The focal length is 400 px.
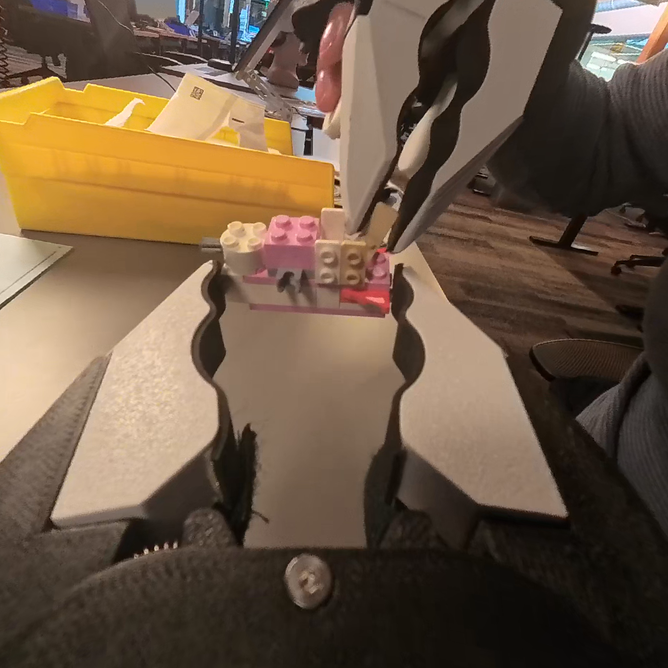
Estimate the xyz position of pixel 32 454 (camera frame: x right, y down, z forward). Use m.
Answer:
(-0.053, 0.020, 0.068)

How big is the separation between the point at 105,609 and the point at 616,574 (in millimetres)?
66

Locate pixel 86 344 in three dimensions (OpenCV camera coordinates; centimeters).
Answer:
(-15.7, 0.5, 24.6)

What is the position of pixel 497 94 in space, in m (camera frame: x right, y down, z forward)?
(0.054, -0.081, 0.131)

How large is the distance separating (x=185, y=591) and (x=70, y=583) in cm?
1.7

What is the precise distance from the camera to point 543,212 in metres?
4.13

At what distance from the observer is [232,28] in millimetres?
2217

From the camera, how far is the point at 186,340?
0.09m

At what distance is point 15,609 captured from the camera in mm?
51

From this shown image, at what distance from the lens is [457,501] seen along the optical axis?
0.222ft

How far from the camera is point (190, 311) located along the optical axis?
0.10 m

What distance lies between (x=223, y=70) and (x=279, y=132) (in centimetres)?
177.1

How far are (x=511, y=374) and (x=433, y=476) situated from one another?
1.31 inches

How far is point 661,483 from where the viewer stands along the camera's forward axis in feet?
0.80

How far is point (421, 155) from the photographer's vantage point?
15.9 centimetres

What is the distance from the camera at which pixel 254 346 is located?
28.7 centimetres
